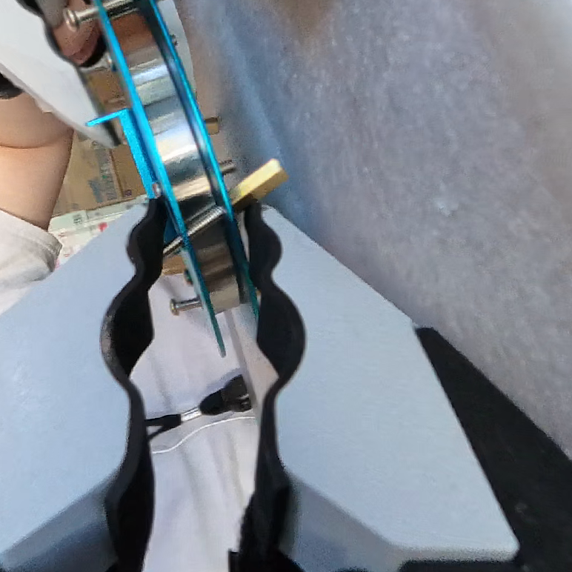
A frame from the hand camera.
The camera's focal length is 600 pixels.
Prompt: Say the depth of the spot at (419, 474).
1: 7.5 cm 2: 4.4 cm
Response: 1

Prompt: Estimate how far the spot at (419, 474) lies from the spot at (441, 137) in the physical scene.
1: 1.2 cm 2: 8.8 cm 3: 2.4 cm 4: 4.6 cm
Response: 4

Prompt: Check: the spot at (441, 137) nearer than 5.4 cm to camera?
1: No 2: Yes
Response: 1

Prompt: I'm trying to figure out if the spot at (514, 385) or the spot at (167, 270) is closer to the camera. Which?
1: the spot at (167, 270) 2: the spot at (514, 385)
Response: 2

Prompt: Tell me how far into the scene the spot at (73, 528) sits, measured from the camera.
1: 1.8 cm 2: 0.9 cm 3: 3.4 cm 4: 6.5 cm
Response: 4

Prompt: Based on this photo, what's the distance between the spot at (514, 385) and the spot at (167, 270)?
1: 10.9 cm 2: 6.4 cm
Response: 1

